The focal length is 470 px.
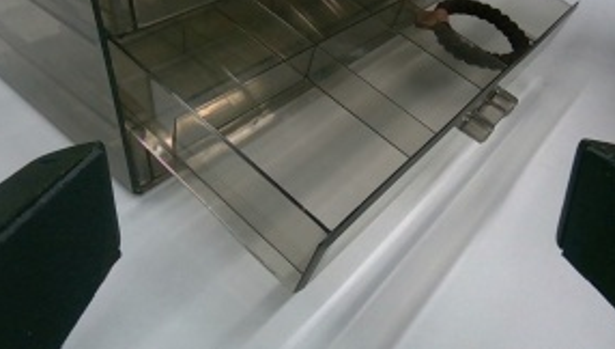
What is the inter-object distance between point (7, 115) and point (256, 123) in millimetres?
118

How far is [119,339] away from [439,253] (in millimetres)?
124

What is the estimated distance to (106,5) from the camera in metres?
0.14

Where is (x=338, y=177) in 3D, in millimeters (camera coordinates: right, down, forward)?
(14, 1, 214)

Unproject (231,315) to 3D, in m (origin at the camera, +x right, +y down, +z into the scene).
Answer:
(-0.026, 0.049, 0.162)

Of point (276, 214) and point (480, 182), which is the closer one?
point (276, 214)

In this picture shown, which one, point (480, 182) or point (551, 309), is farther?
point (480, 182)

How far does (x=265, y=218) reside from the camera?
140 millimetres

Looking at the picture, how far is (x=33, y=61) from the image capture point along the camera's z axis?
192 millimetres

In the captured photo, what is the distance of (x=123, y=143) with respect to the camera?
172 mm

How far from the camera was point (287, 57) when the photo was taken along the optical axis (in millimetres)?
221

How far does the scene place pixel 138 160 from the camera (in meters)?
0.18

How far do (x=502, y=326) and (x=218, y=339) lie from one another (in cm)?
10.3

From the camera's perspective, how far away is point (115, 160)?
0.19 m

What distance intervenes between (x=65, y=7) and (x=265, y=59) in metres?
0.09

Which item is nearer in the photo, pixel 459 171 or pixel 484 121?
pixel 484 121

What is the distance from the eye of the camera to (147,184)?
0.630ft
